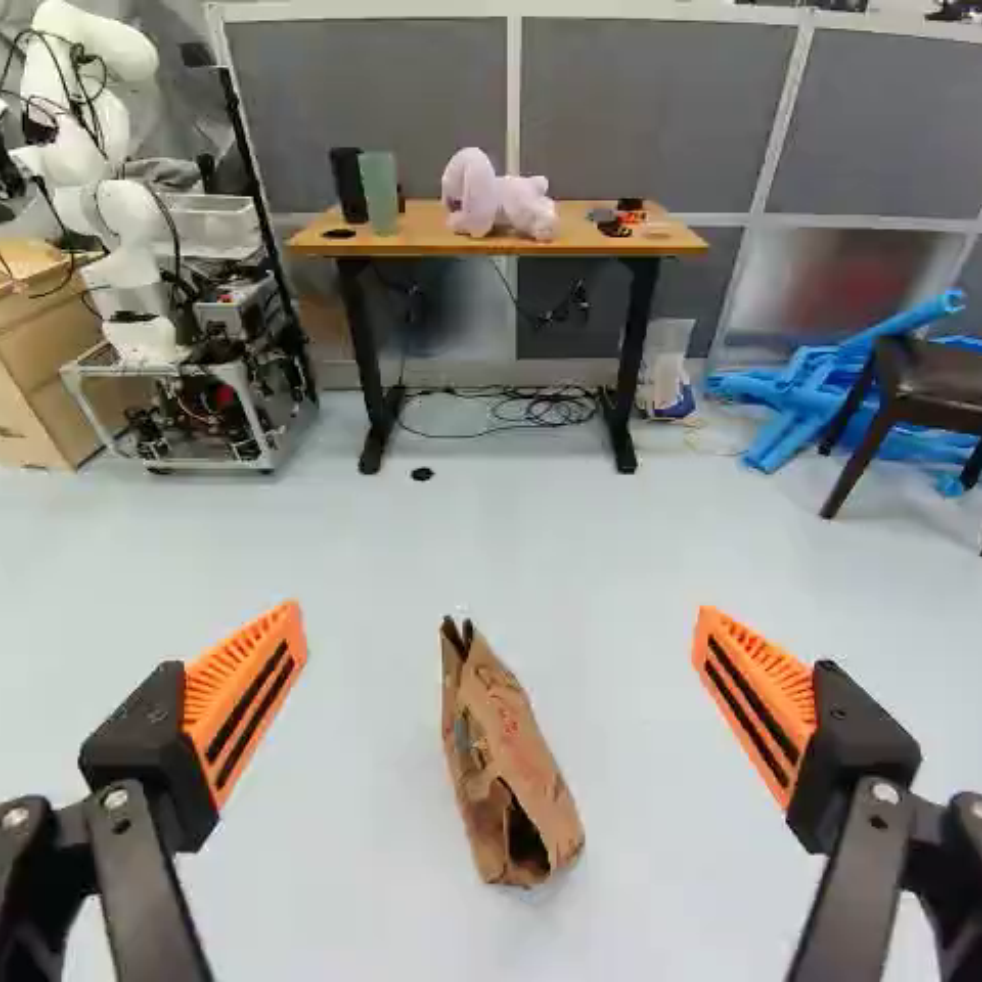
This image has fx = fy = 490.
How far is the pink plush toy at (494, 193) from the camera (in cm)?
126.7
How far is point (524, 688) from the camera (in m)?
1.096
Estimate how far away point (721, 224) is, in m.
1.704
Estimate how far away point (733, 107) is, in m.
1.487
